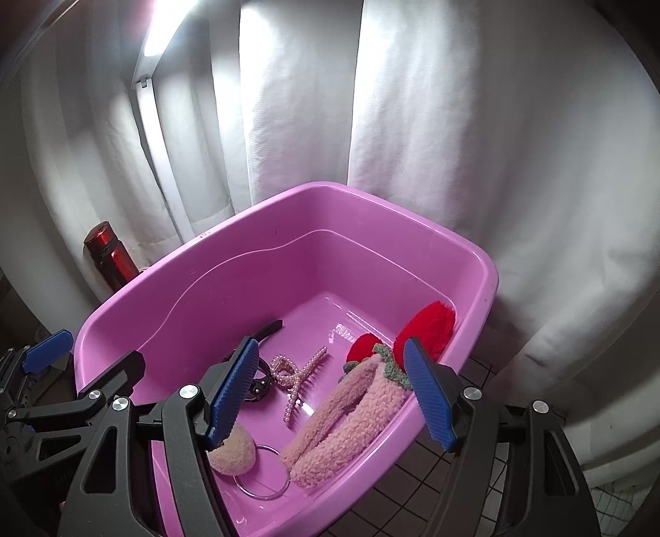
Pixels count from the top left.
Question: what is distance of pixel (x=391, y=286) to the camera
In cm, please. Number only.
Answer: 31.0

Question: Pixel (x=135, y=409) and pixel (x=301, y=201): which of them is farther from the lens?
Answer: pixel (x=301, y=201)

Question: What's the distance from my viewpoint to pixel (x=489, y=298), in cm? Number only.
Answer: 17.1

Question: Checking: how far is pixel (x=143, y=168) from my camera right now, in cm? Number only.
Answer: 32.6

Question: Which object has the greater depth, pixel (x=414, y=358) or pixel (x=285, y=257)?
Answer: pixel (x=285, y=257)

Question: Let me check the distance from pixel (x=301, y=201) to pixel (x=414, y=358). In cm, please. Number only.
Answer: 24.8

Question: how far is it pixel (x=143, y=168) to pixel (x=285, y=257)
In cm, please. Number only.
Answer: 32.4

